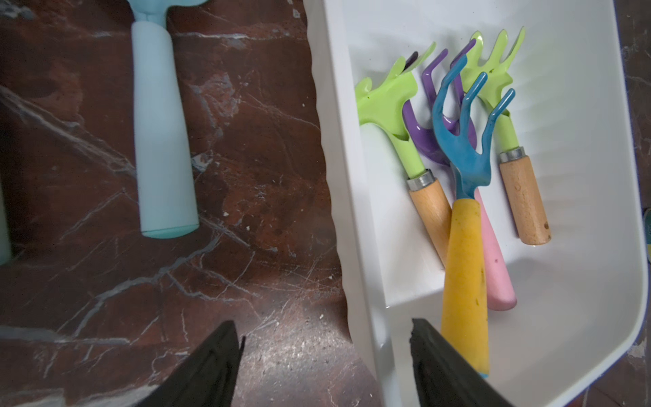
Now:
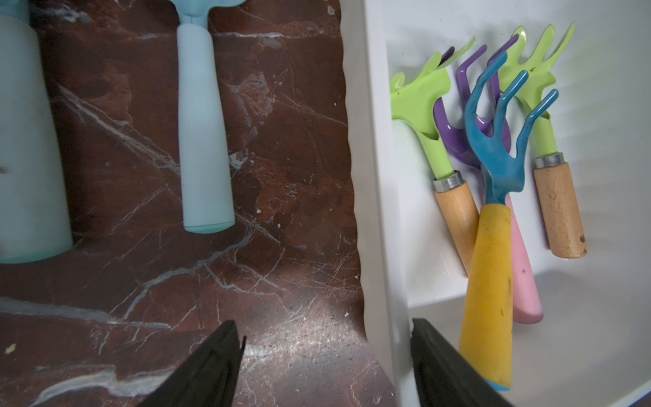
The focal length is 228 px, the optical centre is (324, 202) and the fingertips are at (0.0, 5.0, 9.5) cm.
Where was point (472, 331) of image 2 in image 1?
[451, 323]
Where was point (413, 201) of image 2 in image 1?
[389, 200]
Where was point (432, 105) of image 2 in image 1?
[401, 108]
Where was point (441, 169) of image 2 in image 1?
[414, 169]
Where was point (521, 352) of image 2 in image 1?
[497, 339]
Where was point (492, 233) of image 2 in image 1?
[464, 226]
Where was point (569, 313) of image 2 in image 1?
[539, 297]
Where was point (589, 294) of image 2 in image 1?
[555, 277]
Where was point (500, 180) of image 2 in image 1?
[469, 176]
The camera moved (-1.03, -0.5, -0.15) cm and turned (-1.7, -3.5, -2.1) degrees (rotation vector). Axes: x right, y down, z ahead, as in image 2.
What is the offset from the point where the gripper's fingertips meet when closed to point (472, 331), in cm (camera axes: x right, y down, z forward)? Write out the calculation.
Match in image 1: (451, 323)
Lens distortion: small
With the camera's turn undone = (451, 323) rotated by (1.7, 3.5, 2.1) degrees = (463, 324)
Disparity in x = 463 − 472 = -9 px, too small to triangulate
Estimated depth ≈ 13.3 cm
Right of the camera ≈ 8.6 cm
Down from the camera ≈ 7.1 cm
From the fingertips = (right, down, depth) − fingertips = (8.6, 7.1, 13.3) − (0.0, 5.0, 9.5) = (8.6, 2.1, 3.8) cm
Would closing now pinch that exact spot? no
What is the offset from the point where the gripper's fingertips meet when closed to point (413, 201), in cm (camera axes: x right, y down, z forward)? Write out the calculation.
Match in image 1: (389, 200)
Lens distortion: small
With the camera's turn undone = (389, 200) rotated by (1.7, 3.5, 2.1) degrees = (405, 196)
Disparity in x = 405 − 413 = -8 px, too small to triangulate
Estimated depth ≈ 17.7 cm
Right of the camera = (x − centre x) × depth / focal length = (413 − 324) × 17.7 / 228 = 6.9 cm
Down from the camera = (y − centre y) × depth / focal length = (201 − 202) × 17.7 / 228 = -0.1 cm
From the fingertips = (right, down, depth) − fingertips = (6.9, -0.1, 17.7) − (0.0, 5.0, 9.5) = (6.9, -5.1, 8.2) cm
Would closing now pinch that exact spot? no
